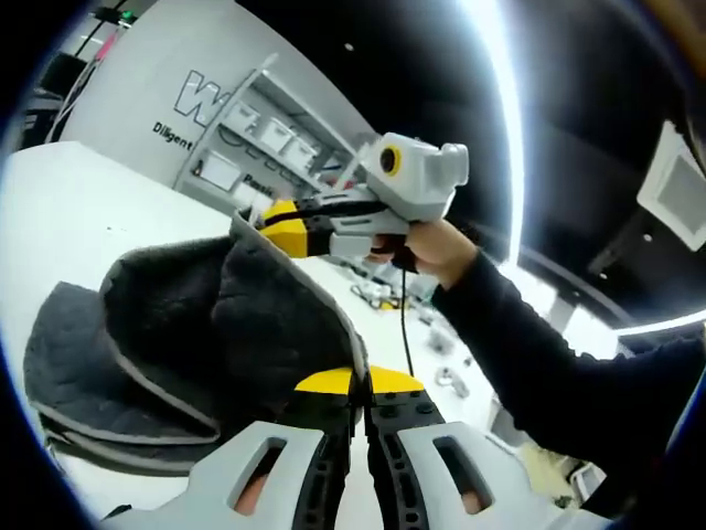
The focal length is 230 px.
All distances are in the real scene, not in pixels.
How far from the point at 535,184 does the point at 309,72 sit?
3.358 m

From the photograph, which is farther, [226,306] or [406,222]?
[406,222]

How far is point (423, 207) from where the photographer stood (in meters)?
0.193

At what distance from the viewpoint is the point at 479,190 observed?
357.9 cm

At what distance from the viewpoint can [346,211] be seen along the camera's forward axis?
0.209 m

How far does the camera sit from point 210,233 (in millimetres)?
602

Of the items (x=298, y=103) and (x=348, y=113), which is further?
(x=348, y=113)

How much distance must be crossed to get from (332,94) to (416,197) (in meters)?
3.220

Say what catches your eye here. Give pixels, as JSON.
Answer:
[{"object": "gray towel", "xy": [221, 320]}]

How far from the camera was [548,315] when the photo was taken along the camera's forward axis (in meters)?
3.902

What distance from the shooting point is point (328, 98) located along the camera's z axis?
250.2 cm

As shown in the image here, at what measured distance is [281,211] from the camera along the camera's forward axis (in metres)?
0.190

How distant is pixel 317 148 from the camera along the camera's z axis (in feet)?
9.114

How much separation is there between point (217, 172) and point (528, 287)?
618.3 centimetres

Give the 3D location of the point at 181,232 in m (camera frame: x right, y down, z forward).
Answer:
(-0.441, -0.081, 0.465)

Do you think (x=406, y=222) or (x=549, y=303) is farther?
(x=549, y=303)

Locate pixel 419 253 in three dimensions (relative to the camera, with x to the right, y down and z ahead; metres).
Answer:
(0.068, -0.012, 0.246)

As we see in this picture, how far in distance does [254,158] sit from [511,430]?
10.367 feet
